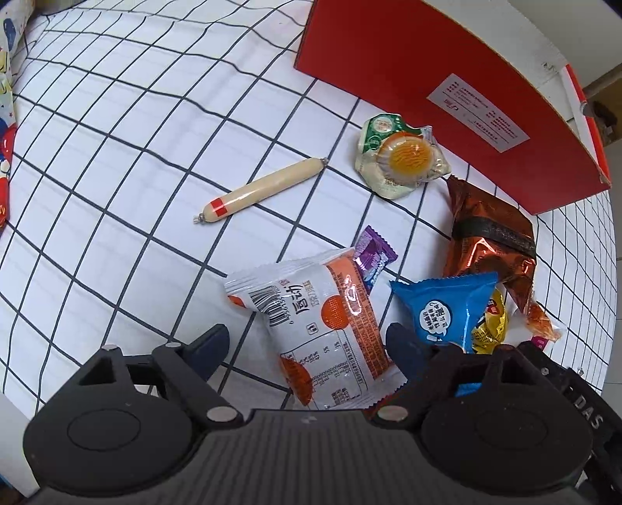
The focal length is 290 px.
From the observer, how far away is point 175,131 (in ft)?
0.547

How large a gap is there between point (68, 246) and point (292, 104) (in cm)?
18.3

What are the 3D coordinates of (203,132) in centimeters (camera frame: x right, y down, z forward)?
(-6.9, -8.4, 17.1)

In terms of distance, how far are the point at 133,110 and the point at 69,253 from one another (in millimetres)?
109

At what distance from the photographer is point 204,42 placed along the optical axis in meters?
0.182

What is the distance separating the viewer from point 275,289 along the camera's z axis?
139 millimetres

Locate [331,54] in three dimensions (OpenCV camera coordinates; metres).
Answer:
(0.018, -0.146, 0.171)

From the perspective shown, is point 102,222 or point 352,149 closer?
point 102,222

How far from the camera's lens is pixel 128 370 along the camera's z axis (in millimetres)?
78

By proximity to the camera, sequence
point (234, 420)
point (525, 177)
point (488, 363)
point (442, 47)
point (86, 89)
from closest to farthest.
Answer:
point (234, 420)
point (488, 363)
point (442, 47)
point (86, 89)
point (525, 177)

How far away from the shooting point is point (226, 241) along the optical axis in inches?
6.50

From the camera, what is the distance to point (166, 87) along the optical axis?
0.557 feet

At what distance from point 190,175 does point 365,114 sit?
137 mm

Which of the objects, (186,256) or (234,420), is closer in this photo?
(234,420)

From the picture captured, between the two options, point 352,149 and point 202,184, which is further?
point 352,149

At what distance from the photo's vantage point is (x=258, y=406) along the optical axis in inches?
6.04

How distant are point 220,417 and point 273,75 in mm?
222

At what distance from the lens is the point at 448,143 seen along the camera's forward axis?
0.212 meters

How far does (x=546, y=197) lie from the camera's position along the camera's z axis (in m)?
0.201

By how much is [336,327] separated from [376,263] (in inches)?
2.01

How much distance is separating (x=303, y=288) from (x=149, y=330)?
0.302 feet

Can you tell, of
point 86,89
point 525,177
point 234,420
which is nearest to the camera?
point 234,420

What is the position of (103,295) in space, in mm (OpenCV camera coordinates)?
(-121, 22, 141)
